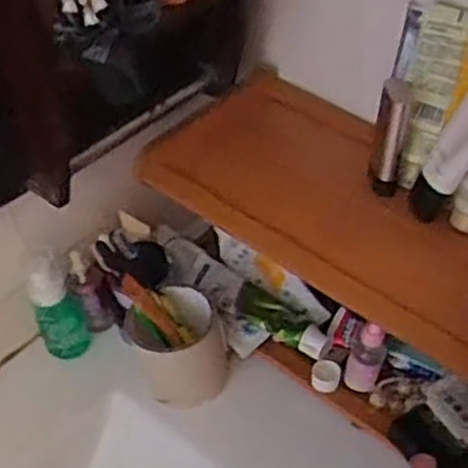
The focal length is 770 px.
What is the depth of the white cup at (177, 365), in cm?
76.7
